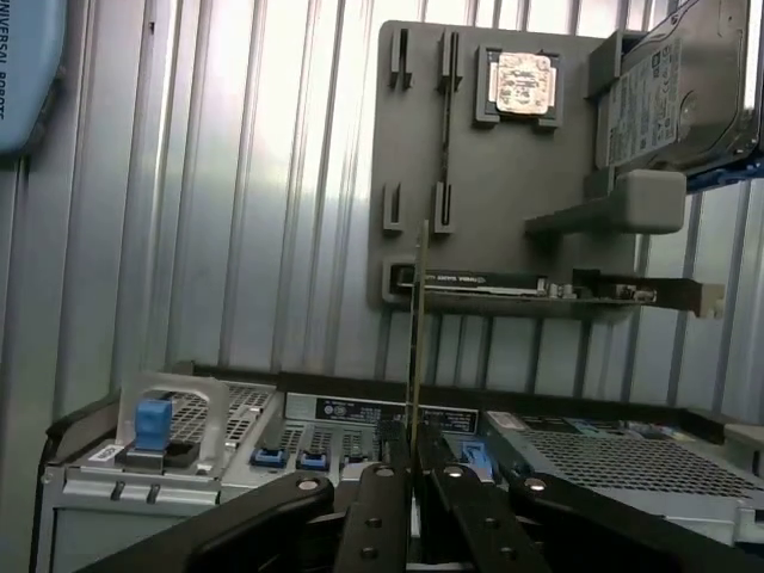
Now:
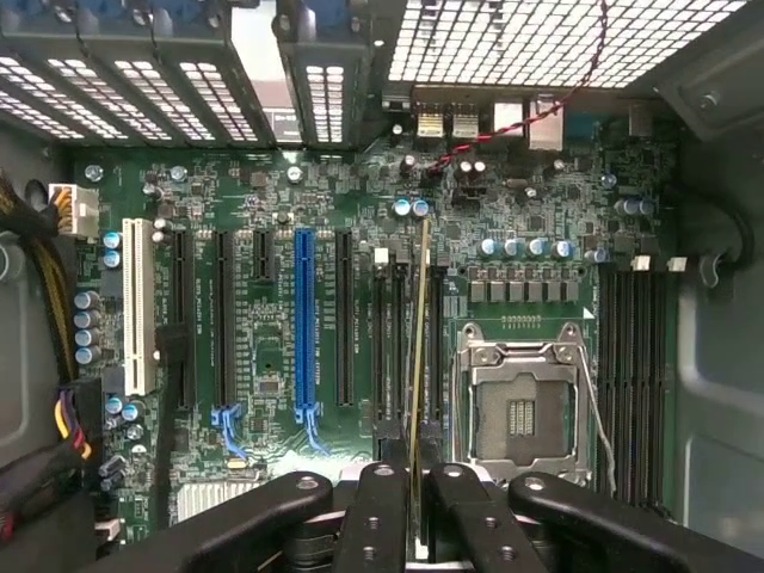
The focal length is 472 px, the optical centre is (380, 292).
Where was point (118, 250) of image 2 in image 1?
hidden
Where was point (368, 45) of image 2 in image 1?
hidden
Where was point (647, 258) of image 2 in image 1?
hidden
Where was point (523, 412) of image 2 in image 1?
out of view
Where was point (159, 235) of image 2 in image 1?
hidden
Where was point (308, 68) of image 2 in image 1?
hidden
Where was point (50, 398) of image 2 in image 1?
out of view
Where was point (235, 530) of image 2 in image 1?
on the gripper
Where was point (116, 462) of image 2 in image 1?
out of view
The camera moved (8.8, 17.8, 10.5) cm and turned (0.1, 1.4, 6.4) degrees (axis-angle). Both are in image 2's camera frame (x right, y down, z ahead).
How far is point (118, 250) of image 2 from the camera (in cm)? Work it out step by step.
Match in image 1: hidden, so can't triangulate
Estimated depth: about 23.3 cm
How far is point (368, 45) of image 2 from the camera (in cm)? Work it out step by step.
Match in image 1: hidden, so can't triangulate
Estimated depth: about 13.9 cm
